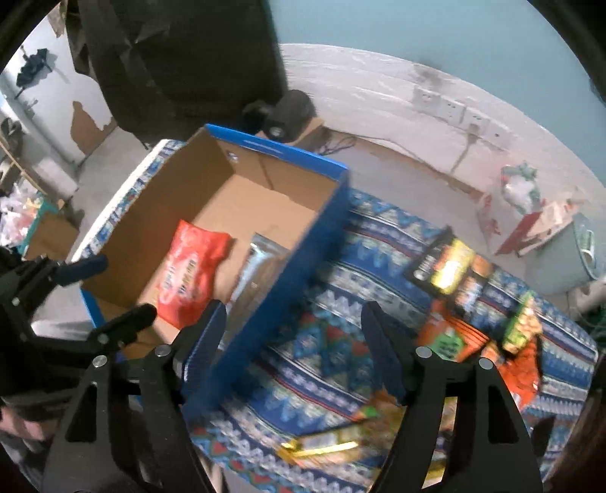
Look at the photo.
The estimated depth of the silver packet located at (x=253, y=273) from the camera is 11.0 in.
In camera coordinates, the floor located at (x=435, y=179) has a depth of 29.5 in.
By my estimate, the orange packet located at (x=450, y=337) is 7.4 in from the camera.
The difference in camera distance, the orange-red packet located at (x=193, y=273) minus pixel (x=217, y=361), is 5.0 in.
The picture puts the black-and-yellow packet located at (x=443, y=265) at a depth of 9.2 in.
The distance from the camera to pixel (x=341, y=110) exceeds that to pixel (x=186, y=104) by 9.8 in.
The camera sees pixel (x=280, y=89) at a depth of 30.8 in.
